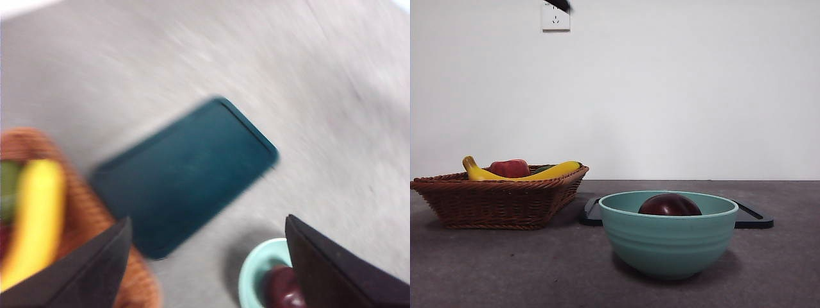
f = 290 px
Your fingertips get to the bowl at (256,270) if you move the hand 0.062m to the right, 0.214m down and 0.211m forward.
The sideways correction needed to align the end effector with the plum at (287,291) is 0.088m to the right.
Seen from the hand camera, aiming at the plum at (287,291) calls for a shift down.
